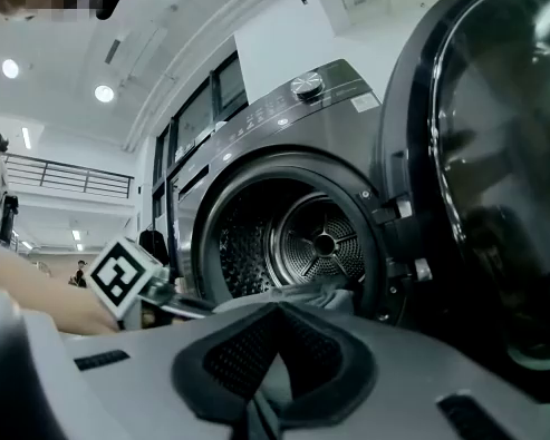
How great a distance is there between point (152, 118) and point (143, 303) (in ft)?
17.728

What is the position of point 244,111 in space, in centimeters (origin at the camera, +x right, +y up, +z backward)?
(-7.1, 25.3, -34.9)

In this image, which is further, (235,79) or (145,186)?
(145,186)

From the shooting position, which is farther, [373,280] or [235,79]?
[235,79]

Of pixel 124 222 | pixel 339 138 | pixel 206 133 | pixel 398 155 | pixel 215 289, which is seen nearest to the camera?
pixel 398 155

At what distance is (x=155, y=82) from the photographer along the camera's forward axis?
9.048ft

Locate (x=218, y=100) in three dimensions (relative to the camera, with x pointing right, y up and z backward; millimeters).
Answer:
(-1080, 2252, -2692)

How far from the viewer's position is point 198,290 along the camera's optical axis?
0.410 metres

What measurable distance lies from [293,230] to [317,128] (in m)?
0.574

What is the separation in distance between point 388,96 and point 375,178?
0.108 m

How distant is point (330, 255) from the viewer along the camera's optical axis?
68.8cm

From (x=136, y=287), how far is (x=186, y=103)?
4.793 m

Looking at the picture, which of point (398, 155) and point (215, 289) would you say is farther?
point (215, 289)

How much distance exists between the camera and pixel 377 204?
211 millimetres

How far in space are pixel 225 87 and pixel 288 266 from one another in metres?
3.524

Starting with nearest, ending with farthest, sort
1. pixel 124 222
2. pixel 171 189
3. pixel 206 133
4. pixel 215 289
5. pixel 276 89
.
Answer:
pixel 276 89
pixel 215 289
pixel 206 133
pixel 171 189
pixel 124 222

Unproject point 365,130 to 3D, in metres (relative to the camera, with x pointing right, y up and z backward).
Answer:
(0.137, 0.136, -0.219)

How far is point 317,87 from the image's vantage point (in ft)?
0.817

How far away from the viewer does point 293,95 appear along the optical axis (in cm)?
28.5

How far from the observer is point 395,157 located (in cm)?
14.7

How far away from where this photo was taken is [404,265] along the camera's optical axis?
0.163 metres

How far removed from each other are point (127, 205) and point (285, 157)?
525.3 cm

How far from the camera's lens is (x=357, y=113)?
0.225m
